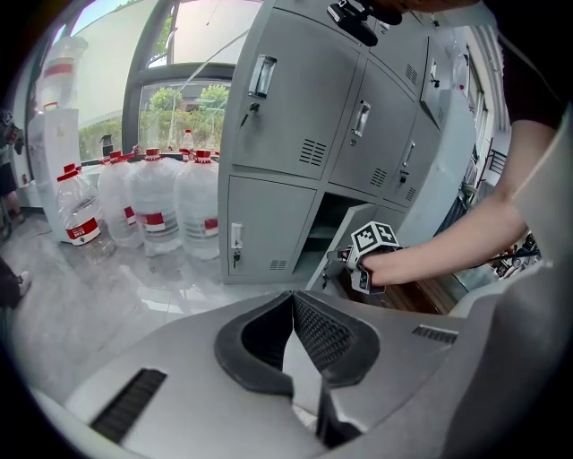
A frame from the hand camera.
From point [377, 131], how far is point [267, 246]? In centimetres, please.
Straight line: 55 centimetres.
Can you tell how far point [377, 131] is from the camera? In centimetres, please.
Depth: 33 centimetres.
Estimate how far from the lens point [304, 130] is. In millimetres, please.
Roughly 293 millimetres from the viewpoint.
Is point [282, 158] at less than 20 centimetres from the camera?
No.
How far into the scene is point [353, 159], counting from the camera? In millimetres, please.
The depth is 368 millimetres.
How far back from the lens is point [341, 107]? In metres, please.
0.27 metres.
